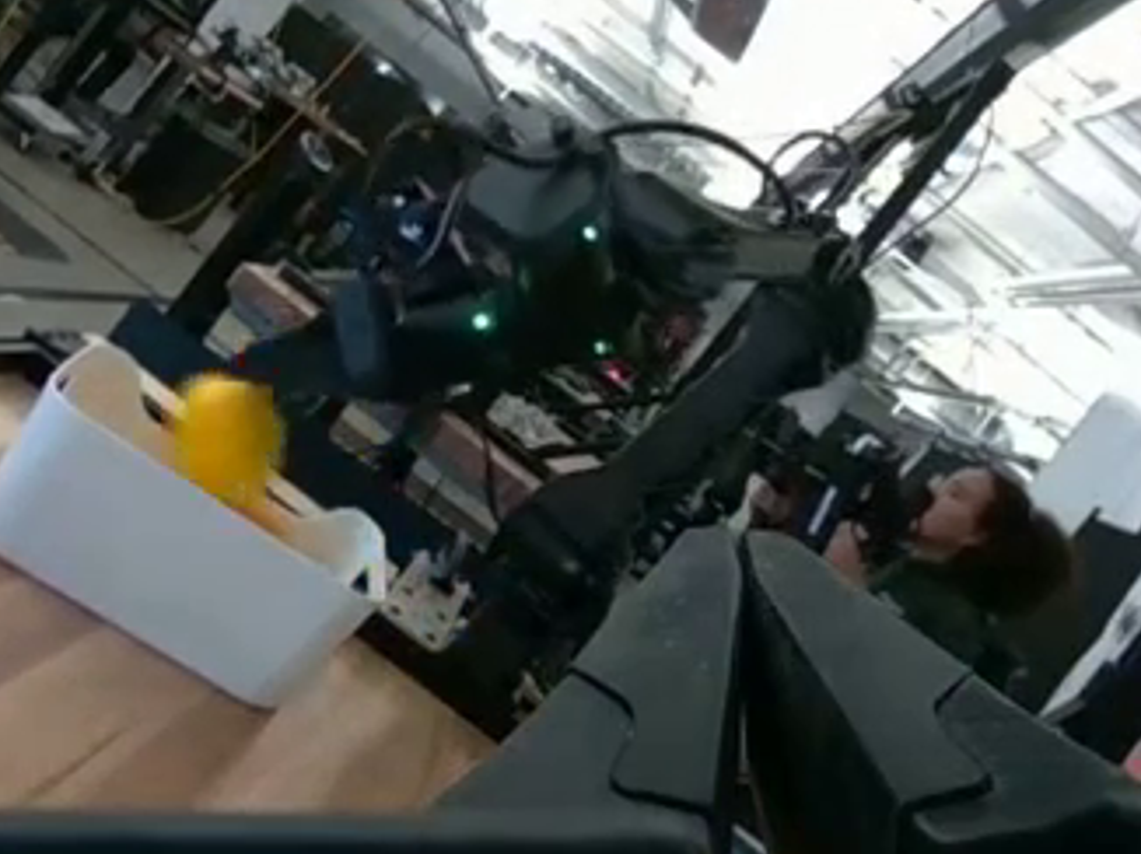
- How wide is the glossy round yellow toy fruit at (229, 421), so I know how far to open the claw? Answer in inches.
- 1.9 in, roughly.
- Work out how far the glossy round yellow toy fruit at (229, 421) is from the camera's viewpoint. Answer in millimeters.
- The camera is 550 mm from the glossy round yellow toy fruit at (229, 421).
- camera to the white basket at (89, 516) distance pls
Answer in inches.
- The camera is 20.9 in from the white basket at (89, 516).
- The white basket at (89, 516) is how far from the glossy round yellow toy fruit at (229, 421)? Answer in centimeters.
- That's roughly 7.7 cm.
